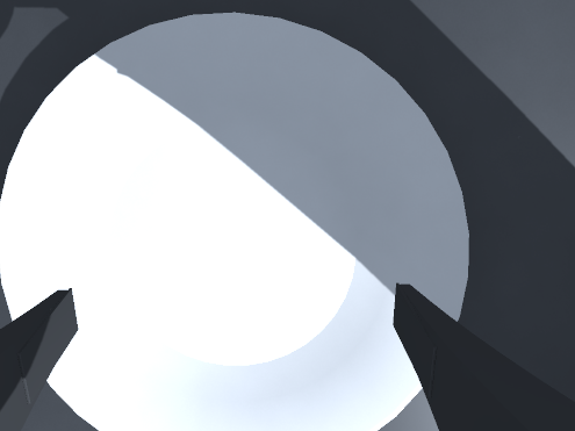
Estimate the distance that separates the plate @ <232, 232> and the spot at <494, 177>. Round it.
About 13 cm.

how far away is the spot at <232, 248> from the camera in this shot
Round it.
About 23 cm.

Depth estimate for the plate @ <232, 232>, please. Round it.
About 23 cm.

